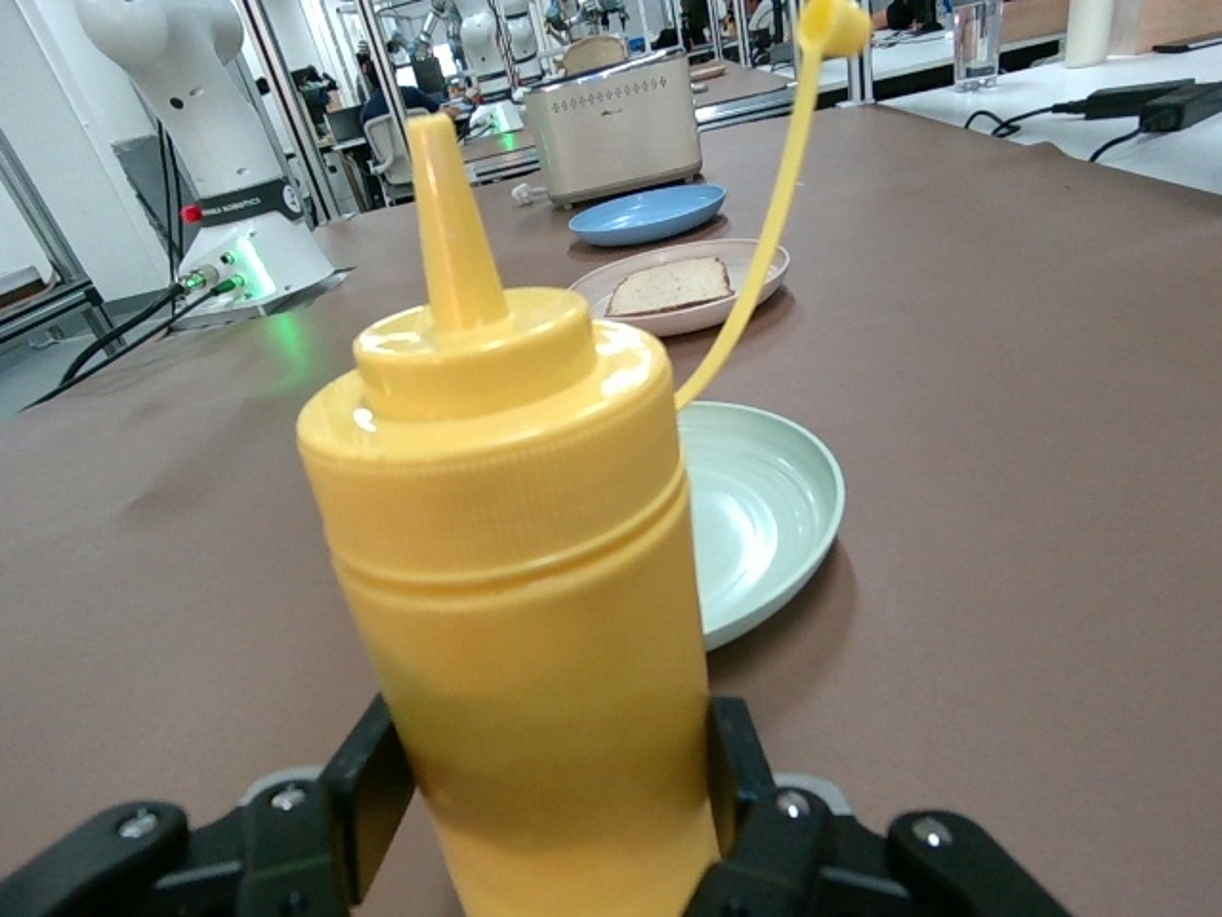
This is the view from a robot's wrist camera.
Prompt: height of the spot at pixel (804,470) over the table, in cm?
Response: 1.5 cm.

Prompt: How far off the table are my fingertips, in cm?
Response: 8.0 cm.

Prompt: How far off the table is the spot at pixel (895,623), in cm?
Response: 0.0 cm.

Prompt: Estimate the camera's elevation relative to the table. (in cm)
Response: 20.8 cm.

